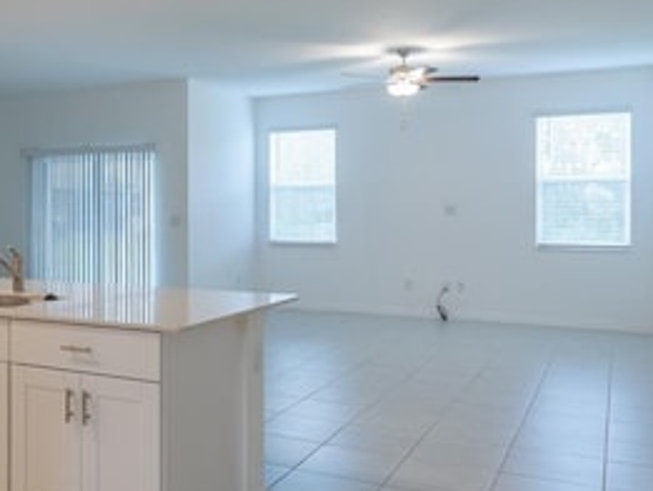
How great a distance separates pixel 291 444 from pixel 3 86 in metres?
5.89

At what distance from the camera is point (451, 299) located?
8.89 metres

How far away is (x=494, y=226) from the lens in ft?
28.5

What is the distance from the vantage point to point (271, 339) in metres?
7.30

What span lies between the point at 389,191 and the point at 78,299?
6145 mm

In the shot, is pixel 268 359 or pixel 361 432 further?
pixel 268 359

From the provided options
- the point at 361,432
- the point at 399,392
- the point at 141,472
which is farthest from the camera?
the point at 399,392

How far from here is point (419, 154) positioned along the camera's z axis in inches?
351

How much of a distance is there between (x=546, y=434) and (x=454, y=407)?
0.65 meters

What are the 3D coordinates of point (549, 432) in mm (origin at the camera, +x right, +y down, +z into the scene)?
(1205, 1051, 4642)

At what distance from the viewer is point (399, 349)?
6.96 metres

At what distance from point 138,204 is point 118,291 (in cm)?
493

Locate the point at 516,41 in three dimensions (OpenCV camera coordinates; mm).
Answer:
(1490, -1671, 6634)

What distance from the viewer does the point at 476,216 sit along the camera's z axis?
876 cm

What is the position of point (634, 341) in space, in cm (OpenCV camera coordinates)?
(275, 89, 776)

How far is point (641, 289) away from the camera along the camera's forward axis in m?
8.29

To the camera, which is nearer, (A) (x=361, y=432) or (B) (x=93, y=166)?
(A) (x=361, y=432)

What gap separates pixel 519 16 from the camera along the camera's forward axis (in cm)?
576

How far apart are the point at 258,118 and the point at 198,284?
2479mm

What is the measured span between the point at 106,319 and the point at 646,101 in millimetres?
6928

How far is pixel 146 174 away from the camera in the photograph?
8262 mm

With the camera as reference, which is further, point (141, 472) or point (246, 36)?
point (246, 36)

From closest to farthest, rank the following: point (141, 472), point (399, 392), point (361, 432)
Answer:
point (141, 472)
point (361, 432)
point (399, 392)
